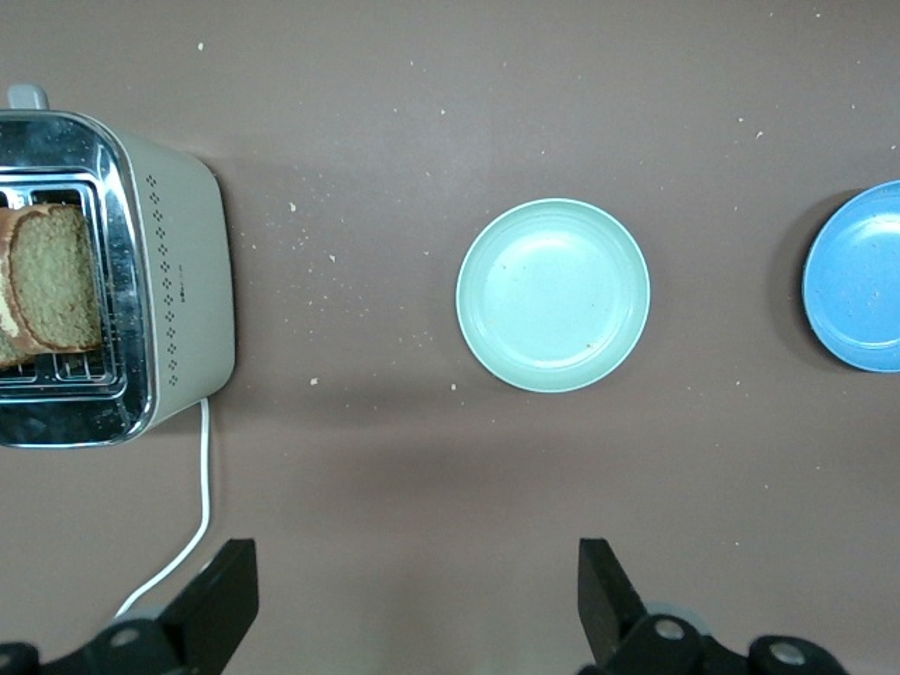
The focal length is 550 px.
Query: If y grows downward from the top of the photo, does the brown crust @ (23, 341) have a smaller y than the toaster?
Result: no
Query: Sharing only one half of the picture, right or left, which half would mostly show the brown crust?
Result: left
Query: Sweeping a ruler's edge top-to-bottom across the picture, which object does it meet first, the toaster or the brown crust?
Result: the toaster
